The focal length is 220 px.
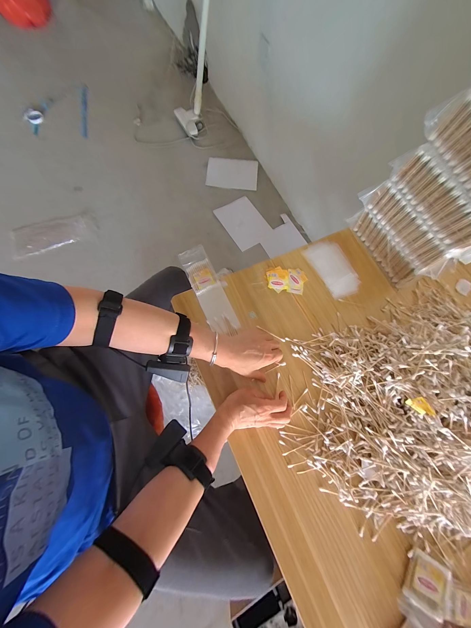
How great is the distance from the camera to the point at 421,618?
13.88 inches

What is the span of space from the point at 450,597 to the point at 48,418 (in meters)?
0.674

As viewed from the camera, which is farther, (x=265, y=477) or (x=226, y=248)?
(x=226, y=248)

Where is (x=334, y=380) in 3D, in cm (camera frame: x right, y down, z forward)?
(20.4, 13.7, 45.3)

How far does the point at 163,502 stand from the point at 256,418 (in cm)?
18.0

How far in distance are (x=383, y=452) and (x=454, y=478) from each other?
128 mm

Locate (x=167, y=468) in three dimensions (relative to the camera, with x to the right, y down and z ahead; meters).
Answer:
(-0.101, 0.229, 0.327)

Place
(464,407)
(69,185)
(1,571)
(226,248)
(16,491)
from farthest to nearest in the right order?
(69,185) > (226,248) > (464,407) > (16,491) > (1,571)

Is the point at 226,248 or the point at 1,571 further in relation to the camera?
the point at 226,248

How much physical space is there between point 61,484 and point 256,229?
3.853 ft

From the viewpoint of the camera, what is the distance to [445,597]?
36.3 centimetres

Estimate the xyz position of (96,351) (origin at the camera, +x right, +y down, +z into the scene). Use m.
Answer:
(-0.284, 0.077, 0.449)

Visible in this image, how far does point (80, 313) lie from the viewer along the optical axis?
26.8 cm

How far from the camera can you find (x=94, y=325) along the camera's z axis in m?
0.288

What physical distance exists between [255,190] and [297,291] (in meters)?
1.046

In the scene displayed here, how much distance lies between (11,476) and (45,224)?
1.549m

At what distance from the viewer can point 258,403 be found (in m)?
0.396

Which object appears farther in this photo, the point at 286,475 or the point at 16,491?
the point at 286,475

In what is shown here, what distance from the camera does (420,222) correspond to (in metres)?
0.439

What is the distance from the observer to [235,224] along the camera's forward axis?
1193mm

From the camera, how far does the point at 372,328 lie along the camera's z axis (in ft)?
1.693

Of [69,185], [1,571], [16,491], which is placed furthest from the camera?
[69,185]

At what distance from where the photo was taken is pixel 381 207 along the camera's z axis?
0.497 metres
